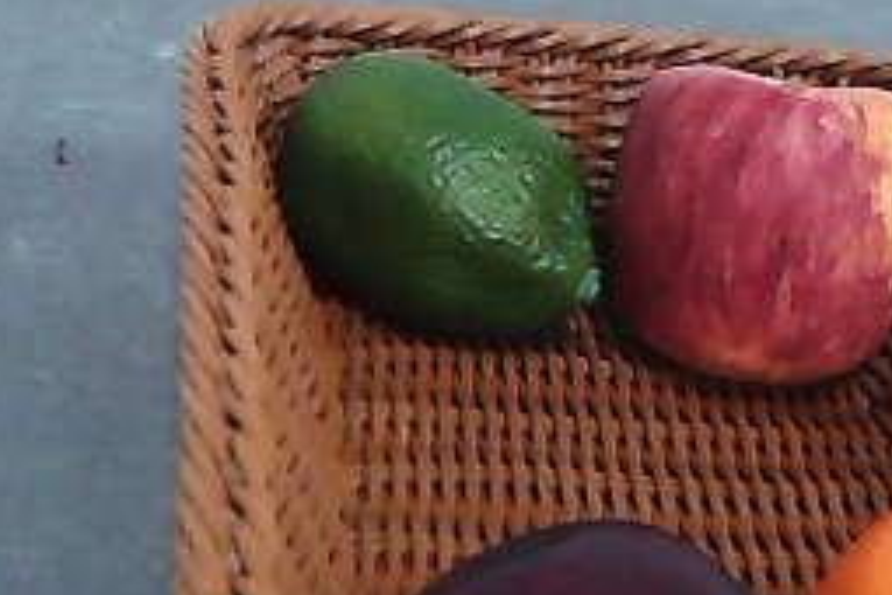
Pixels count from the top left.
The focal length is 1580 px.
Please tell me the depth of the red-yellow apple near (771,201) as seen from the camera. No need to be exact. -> approximately 0.34 metres
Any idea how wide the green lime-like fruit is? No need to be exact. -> approximately 0.06 metres
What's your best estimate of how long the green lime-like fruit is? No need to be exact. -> approximately 0.08 metres
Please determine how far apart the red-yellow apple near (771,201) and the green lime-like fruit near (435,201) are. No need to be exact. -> approximately 0.07 metres
